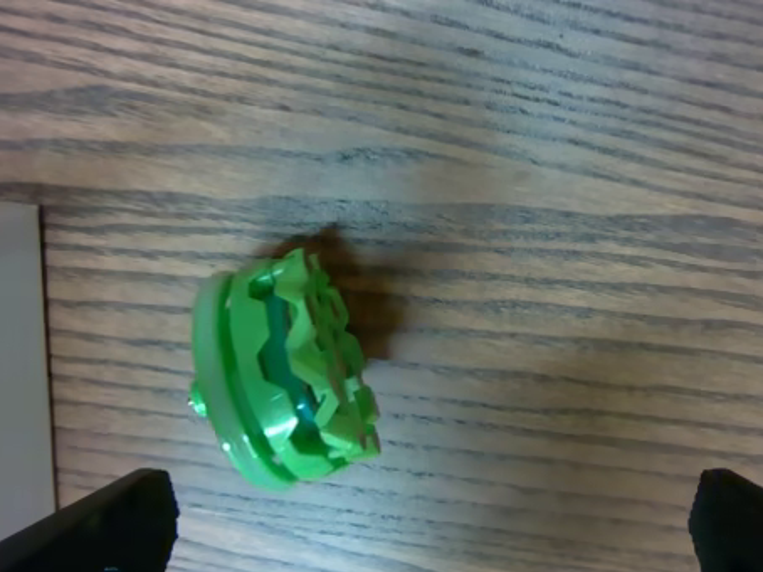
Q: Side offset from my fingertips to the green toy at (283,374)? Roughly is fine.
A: It's 3 centimetres left.
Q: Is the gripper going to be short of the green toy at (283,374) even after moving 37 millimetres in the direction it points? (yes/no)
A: No.
